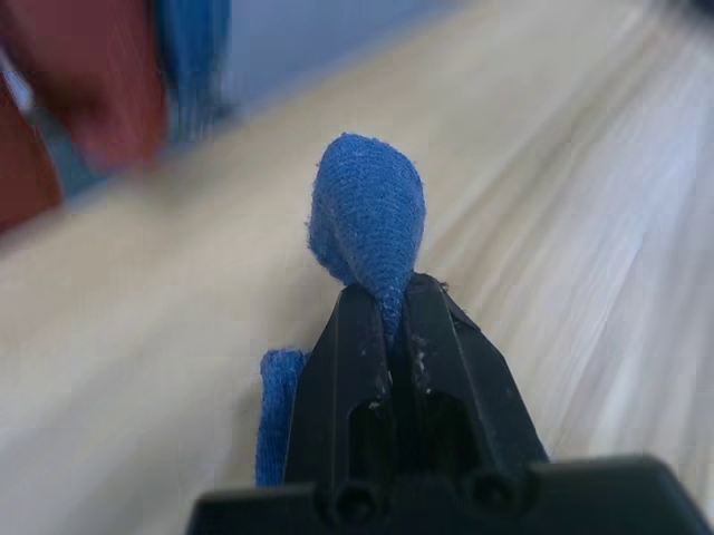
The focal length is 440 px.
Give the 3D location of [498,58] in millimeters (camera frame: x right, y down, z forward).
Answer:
(90, -136, 287)

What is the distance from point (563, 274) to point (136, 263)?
6.96 inches

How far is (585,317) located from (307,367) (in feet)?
0.528

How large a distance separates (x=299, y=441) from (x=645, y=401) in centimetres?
17.3

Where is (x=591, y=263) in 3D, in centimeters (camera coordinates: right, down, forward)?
(11.1, -0.3, 21.2)

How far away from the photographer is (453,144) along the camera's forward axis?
0.758 ft

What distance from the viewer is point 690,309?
0.692ft

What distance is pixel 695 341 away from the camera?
201 millimetres

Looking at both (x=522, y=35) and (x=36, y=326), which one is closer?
(x=36, y=326)

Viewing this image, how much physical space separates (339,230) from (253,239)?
8.4cm

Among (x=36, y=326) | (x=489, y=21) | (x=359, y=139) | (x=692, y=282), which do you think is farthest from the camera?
(x=489, y=21)

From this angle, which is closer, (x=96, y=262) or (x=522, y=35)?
(x=96, y=262)

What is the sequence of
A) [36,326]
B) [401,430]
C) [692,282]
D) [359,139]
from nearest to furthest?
[401,430] → [359,139] → [36,326] → [692,282]

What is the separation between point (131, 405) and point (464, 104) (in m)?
0.220

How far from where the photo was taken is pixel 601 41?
0.329 metres

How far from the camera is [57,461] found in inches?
4.82

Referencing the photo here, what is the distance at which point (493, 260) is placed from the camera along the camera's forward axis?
0.196 metres

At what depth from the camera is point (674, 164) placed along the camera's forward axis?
0.274 m

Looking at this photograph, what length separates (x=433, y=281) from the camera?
0.085 metres

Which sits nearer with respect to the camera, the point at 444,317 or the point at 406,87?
the point at 444,317

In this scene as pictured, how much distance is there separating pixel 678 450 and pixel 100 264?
22.2 centimetres

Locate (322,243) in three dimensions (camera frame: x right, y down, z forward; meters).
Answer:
(-0.008, -0.006, 0.107)

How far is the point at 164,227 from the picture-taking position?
0.530 ft
